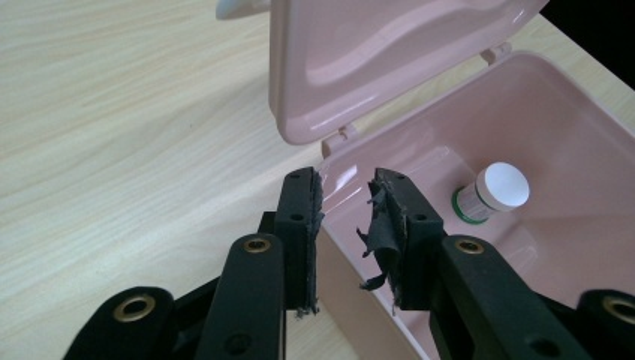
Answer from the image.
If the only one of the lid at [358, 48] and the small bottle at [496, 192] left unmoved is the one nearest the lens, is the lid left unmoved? Yes.
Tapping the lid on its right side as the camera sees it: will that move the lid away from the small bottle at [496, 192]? Yes.
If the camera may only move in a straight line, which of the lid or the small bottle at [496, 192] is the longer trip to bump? The small bottle.
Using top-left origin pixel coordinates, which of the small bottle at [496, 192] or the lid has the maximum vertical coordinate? The small bottle.
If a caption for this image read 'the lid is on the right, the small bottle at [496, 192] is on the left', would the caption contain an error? Yes.
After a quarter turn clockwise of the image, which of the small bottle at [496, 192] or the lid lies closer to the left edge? The small bottle.
